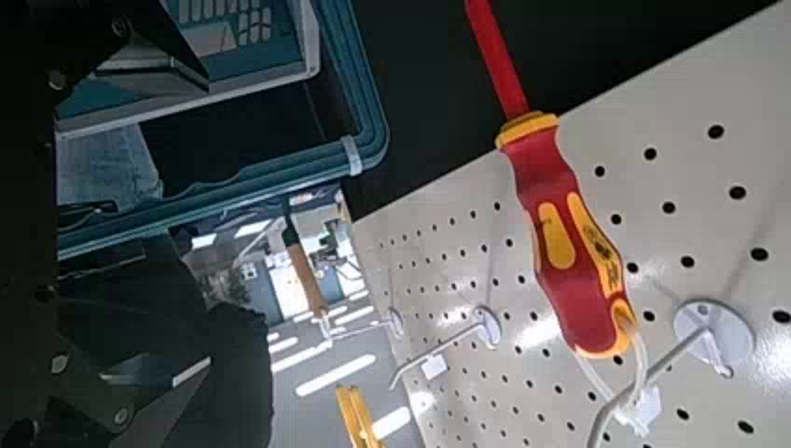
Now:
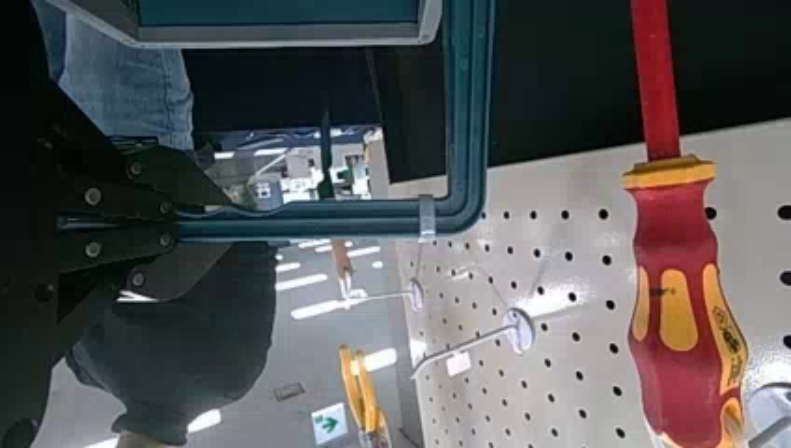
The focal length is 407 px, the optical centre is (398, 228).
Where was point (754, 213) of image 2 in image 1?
[629, 161]
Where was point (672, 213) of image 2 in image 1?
[532, 158]
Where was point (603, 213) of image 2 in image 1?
hidden
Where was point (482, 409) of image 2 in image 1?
[476, 418]
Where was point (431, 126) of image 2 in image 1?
hidden
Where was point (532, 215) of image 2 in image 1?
[472, 215]
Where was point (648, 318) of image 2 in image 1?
[538, 250]
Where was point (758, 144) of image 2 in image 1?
[615, 106]
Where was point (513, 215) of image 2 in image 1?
[458, 220]
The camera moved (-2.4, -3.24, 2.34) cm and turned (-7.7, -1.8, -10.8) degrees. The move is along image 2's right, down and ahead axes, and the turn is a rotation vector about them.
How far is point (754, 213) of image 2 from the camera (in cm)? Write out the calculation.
Same point in image 1: (629, 161)
Lens distortion: small
Without the rotation = (629, 161) rotated by (7.7, 1.8, 10.8) degrees = (666, 150)
Parallax in x = 666 - 754 = -88 px
Pixels from centre = 666 - 398 = 268 px
Depth = (focal length * move right - pixels from centre * move ahead) / parallax = (407 * (-2.4) - 268 * 2.34) / (-88) = (-976.8 - 627.12) / (-88) = -1603.92 / (-88) = 18.2 cm
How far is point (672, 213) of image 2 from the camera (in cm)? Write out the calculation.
Same point in image 1: (532, 158)
Lens distortion: small
Without the rotation = (532, 158) rotated by (7.7, 1.8, 10.8) degrees = (567, 128)
Parallax in x = 567 - 672 = -105 px
Pixels from centre = 567 - 398 = 169 px
Depth = (focal length * move right - pixels from centre * move ahead) / parallax = (407 * (-2.4) - 169 * 2.34) / (-105) = (-976.8 - 395.46) / (-105) = -1372.26 / (-105) = 13.1 cm
